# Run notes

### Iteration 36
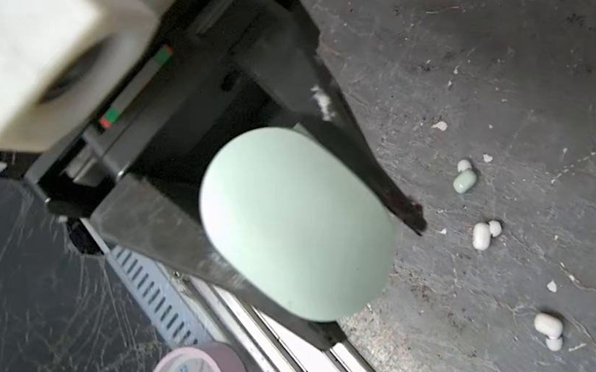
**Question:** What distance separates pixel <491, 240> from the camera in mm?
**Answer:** Maybe 400 mm.


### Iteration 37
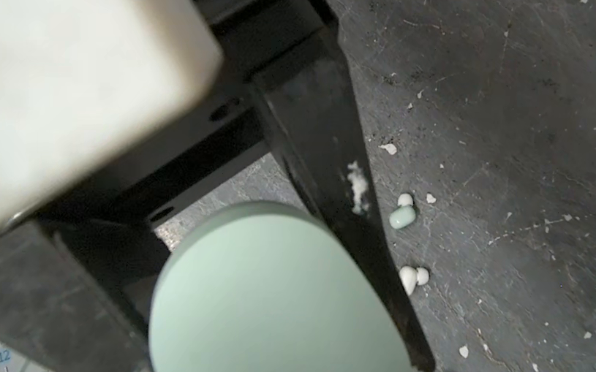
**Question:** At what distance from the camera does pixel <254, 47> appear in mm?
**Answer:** Depth: 104 mm.

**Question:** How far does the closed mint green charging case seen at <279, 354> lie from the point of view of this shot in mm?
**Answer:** Looks like 98 mm.

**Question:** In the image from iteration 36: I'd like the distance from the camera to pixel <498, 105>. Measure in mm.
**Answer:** About 413 mm.

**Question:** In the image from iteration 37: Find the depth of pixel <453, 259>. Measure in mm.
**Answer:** Roughly 382 mm.

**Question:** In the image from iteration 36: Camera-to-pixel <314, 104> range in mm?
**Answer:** Looks like 150 mm.

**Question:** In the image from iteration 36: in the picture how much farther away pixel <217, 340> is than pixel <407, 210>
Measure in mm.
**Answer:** Something like 350 mm.

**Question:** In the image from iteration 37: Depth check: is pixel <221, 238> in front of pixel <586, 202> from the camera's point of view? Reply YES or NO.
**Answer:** YES

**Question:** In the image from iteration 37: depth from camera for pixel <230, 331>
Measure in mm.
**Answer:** It's 97 mm away.

